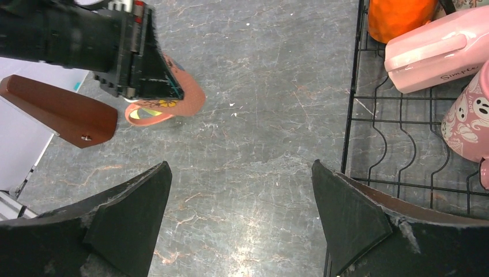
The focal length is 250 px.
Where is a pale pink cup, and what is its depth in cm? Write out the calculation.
Pixel: (439, 54)
Edges: (432, 21), (449, 80)
Apparent span = √((449 − 432)² + (80 − 21)²) = 61 px
Actual span ≈ 7.6 cm
Depth = focal length × actual span / apparent span = 250 × 7.6 / 61 = 31.1 cm
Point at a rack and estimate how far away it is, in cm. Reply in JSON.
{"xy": [399, 158], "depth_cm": 33.6}
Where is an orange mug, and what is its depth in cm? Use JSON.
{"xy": [164, 109], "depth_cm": 35.1}
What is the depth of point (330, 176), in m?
0.117
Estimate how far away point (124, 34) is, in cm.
23.8
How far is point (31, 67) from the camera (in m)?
0.657
